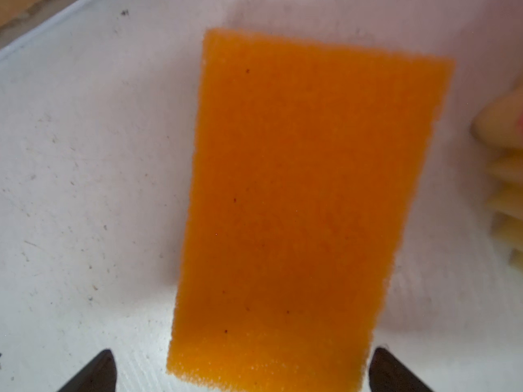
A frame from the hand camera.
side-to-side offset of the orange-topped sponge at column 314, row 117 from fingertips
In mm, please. Right 22 mm
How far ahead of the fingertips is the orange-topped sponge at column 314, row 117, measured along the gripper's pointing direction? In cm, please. 2.4 cm
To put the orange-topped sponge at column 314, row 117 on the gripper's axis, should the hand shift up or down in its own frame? Up
